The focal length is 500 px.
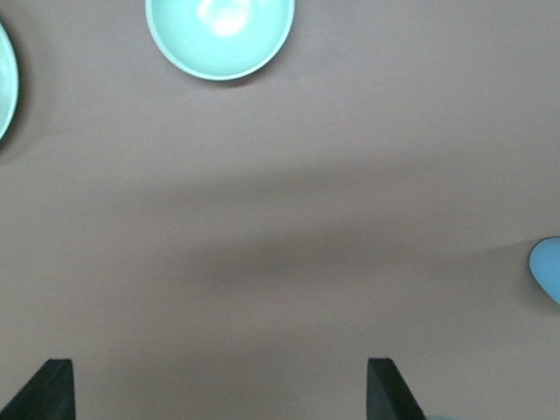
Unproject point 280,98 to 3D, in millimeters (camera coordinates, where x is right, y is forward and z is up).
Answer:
(0, 512, 116)

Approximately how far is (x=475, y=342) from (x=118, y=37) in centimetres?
51.4

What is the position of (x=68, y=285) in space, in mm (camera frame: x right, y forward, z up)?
(-236, 548, -85)

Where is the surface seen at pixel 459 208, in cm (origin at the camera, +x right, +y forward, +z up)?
(19.3, 54.8, 0.2)

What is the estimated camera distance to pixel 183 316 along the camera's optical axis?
562 millimetres

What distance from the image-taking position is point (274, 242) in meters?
0.547

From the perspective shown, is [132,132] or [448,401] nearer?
[132,132]

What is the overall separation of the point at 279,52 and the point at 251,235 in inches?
7.73

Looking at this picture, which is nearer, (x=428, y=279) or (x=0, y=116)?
(x=0, y=116)

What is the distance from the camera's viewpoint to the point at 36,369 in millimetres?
570

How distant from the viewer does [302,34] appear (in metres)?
0.498

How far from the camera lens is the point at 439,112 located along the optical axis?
52.3cm

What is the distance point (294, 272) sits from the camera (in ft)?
1.825

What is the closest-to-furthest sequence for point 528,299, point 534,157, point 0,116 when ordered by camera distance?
point 0,116
point 534,157
point 528,299

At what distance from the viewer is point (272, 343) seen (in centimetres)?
57.4

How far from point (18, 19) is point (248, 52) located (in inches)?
9.40

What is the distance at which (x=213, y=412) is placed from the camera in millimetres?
592

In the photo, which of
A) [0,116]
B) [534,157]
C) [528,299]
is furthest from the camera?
[528,299]

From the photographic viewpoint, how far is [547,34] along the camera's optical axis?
0.510 meters

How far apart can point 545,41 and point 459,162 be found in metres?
0.148

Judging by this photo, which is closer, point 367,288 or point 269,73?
point 269,73

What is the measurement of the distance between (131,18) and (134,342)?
1.162 ft

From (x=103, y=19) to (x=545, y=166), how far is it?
0.488 m
